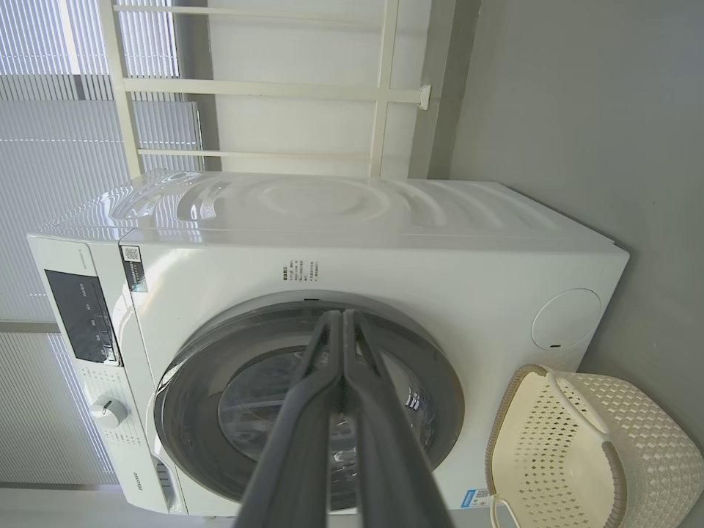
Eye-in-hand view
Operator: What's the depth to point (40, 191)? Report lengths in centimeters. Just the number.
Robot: 109.8
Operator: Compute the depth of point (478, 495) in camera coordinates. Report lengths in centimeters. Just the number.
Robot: 68.0
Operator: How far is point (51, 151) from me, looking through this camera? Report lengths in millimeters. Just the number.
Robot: 1056
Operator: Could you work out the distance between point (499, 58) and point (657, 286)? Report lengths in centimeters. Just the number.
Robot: 67.0
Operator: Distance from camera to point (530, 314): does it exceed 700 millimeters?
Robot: no
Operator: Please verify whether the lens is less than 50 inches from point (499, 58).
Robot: yes
